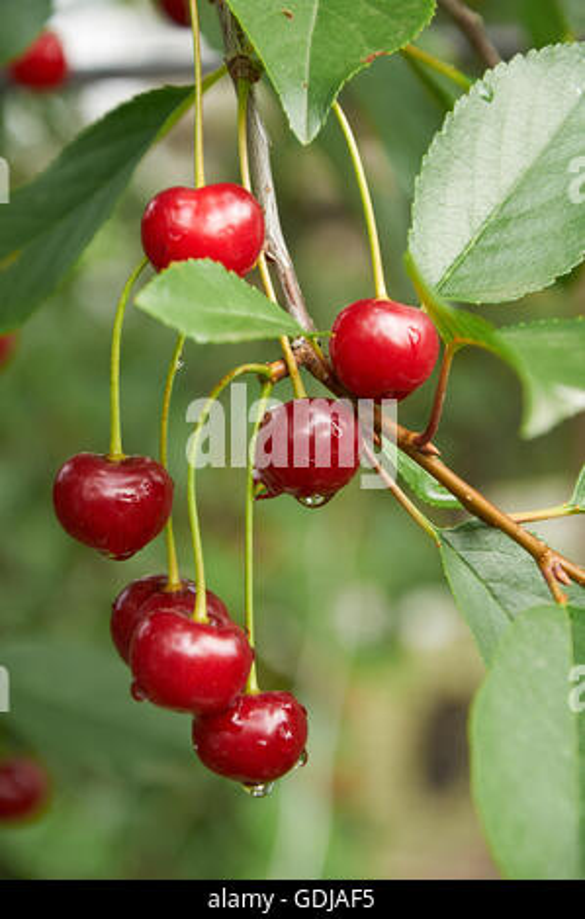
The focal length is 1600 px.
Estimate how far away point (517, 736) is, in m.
0.26
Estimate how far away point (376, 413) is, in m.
0.30
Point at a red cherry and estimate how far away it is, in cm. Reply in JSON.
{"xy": [204, 227], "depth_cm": 28.0}
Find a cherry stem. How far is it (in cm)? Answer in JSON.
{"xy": [261, 262], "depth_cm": 30.0}
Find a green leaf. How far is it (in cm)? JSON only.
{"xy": [214, 306], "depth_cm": 25.6}
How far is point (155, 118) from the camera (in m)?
0.38
